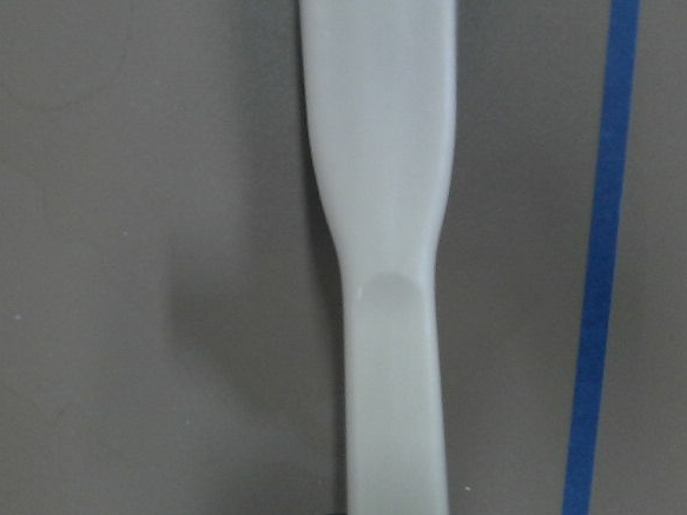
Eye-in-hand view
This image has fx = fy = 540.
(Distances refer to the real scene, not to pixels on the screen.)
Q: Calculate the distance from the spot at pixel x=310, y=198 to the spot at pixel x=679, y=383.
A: approx. 5.9in
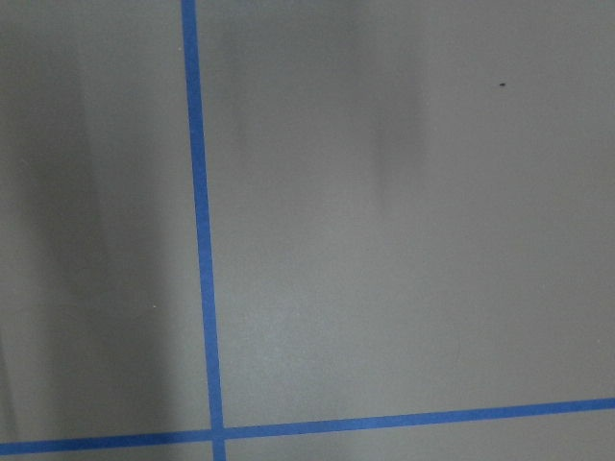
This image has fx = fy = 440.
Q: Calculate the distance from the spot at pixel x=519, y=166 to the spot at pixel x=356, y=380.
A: approx. 8.3in
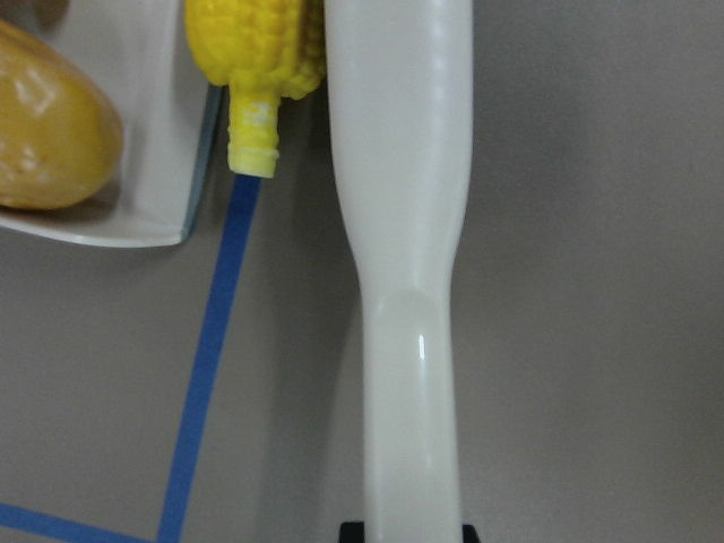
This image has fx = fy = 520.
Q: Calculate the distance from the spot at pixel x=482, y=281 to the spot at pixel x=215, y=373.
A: approx. 4.5in
